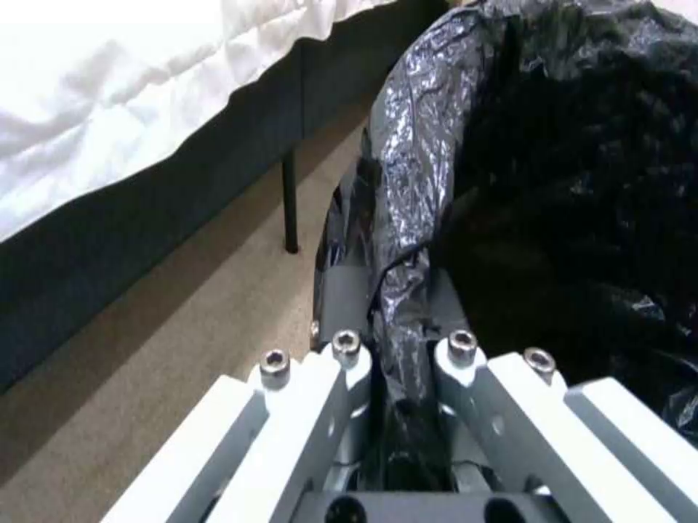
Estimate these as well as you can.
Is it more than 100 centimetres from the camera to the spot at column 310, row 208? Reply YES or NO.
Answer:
NO
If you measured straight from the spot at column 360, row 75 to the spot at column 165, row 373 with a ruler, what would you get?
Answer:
approximately 56.6 centimetres
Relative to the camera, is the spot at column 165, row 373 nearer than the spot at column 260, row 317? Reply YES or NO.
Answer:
YES
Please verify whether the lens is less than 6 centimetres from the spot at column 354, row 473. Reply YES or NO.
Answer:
NO
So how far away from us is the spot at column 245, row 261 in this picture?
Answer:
approximately 71.5 centimetres
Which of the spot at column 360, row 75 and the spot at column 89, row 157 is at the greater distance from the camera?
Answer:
the spot at column 360, row 75
